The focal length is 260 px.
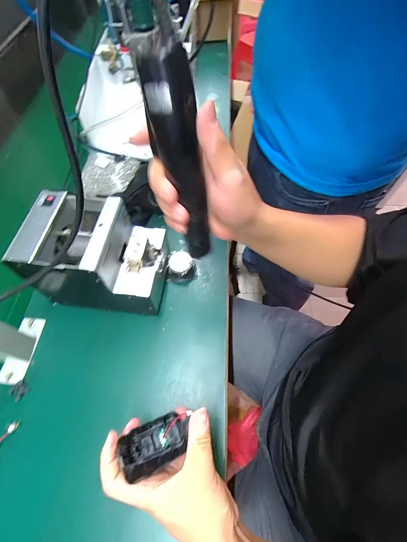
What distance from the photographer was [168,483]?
25.2 centimetres

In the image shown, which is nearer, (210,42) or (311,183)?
(311,183)

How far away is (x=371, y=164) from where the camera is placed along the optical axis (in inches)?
16.91

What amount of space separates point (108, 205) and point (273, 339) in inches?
15.71

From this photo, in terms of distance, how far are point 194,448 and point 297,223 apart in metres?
0.275

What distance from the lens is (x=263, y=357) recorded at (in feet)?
1.751

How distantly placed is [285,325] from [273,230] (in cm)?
31.0

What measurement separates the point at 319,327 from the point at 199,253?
0.360 meters

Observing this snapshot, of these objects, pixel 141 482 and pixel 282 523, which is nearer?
pixel 141 482

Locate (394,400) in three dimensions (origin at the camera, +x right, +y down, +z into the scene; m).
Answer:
(0.169, 0.114, 0.232)

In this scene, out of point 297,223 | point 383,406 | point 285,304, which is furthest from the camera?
point 285,304

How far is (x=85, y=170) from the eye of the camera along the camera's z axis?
540 mm

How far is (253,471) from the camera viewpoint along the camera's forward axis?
50.0cm

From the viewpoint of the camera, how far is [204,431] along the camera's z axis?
0.882 ft

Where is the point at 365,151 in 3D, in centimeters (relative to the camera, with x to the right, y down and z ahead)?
(26.3, -19.4, 42.4)

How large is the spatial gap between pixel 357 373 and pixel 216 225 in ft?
0.737

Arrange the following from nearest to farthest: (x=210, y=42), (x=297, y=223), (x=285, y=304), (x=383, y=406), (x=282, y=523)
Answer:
(x=383, y=406), (x=297, y=223), (x=282, y=523), (x=210, y=42), (x=285, y=304)

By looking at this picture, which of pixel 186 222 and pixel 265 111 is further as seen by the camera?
pixel 265 111

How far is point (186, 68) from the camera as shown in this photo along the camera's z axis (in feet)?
0.637

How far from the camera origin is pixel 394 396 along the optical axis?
23.2cm

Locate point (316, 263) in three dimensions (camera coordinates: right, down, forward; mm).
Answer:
(150, -9, 349)

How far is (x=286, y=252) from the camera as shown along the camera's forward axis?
1.065 ft

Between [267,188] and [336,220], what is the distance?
212mm
